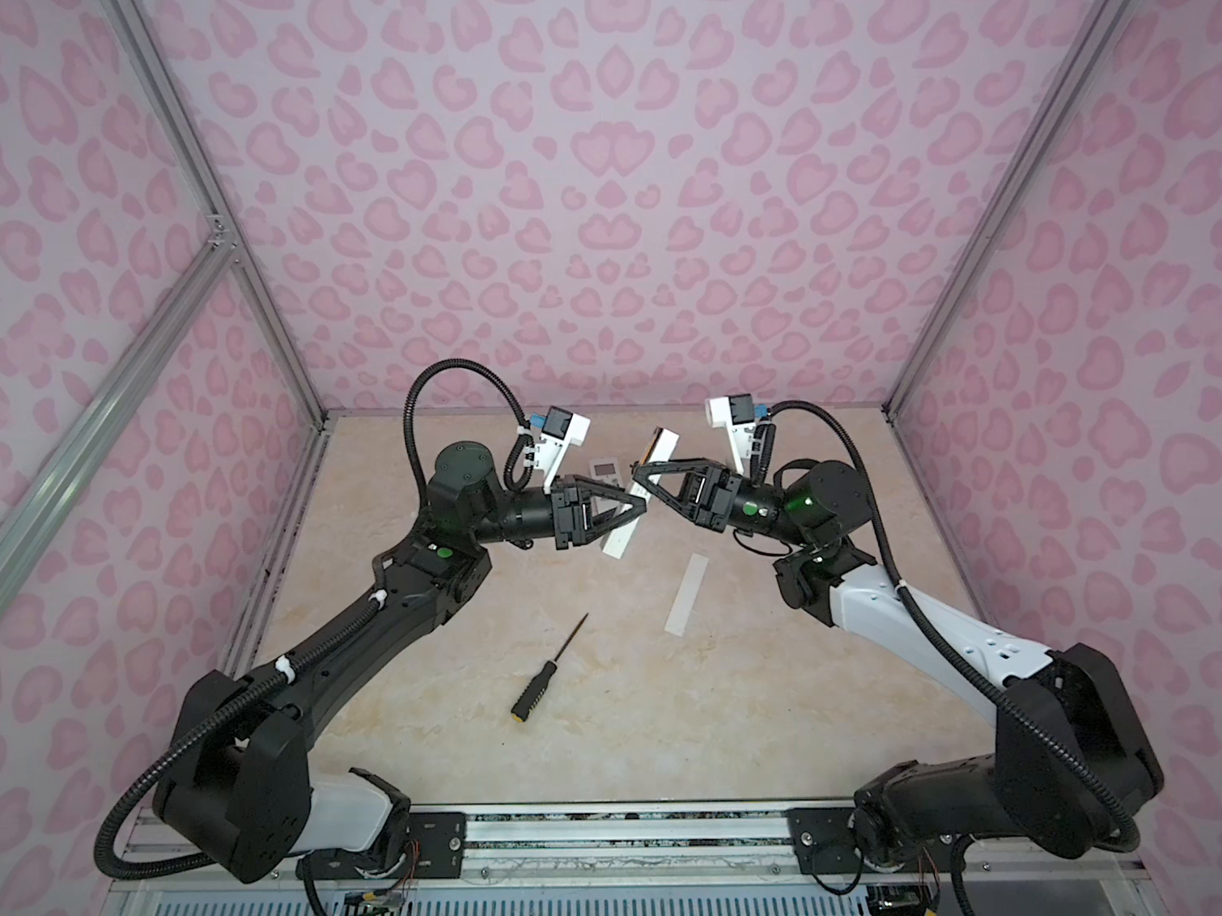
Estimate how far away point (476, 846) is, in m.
0.76
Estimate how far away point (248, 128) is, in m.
0.84
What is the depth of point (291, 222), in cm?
95.0
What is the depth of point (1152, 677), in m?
0.73
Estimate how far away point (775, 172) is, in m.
0.92
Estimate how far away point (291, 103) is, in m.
0.83
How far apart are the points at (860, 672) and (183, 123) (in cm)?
122.0
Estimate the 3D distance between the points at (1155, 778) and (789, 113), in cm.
83.9
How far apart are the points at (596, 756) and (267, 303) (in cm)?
89.6
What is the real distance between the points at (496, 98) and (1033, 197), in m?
0.79
